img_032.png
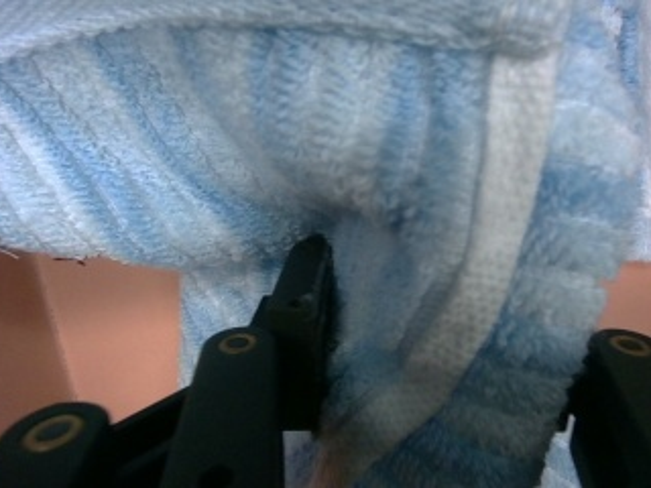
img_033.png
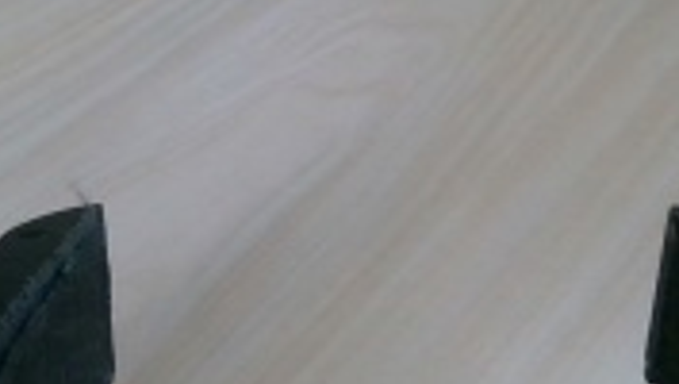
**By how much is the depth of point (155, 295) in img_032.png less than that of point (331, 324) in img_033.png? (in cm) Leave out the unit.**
11.3

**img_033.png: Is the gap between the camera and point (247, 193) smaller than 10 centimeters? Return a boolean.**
false

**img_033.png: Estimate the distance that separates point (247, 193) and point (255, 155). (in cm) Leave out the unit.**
1.4

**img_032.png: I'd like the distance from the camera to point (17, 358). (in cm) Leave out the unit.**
12.9

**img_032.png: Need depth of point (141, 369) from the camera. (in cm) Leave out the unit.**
13.7

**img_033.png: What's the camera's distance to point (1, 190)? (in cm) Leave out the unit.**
24.0

